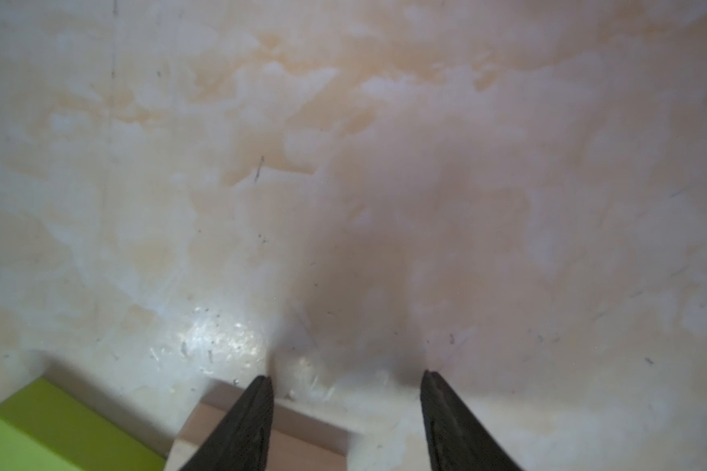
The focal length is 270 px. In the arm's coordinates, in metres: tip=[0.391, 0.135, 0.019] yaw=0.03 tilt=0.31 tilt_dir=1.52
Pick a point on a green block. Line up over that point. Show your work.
Green block: at (40, 441)
Where the gripper would land: (347, 378)
Gap right in the image ≈ -0.095 m
Gap up in the image ≈ -0.009 m
Image right, in the arm's axes = (cos(yaw), sin(yaw)) = (cos(0.03), sin(0.03)) = (1.000, 0.030)
Image up, in the arm's axes = (-sin(yaw), cos(yaw)) = (-0.030, 1.000)
Move = gap right × image right + gap up × image up = -0.095 × (1.000, 0.030) + (-0.009) × (-0.030, 1.000) = (-0.095, -0.012) m
New position = tip + move = (0.391, 0.135) + (-0.095, -0.012) = (0.296, 0.123) m
Length of the move = √((-0.095)² + (-0.012)²) = 0.096 m
Lined up before moving (within 0.02 m)? 0.096 ≥ 0.02, so no
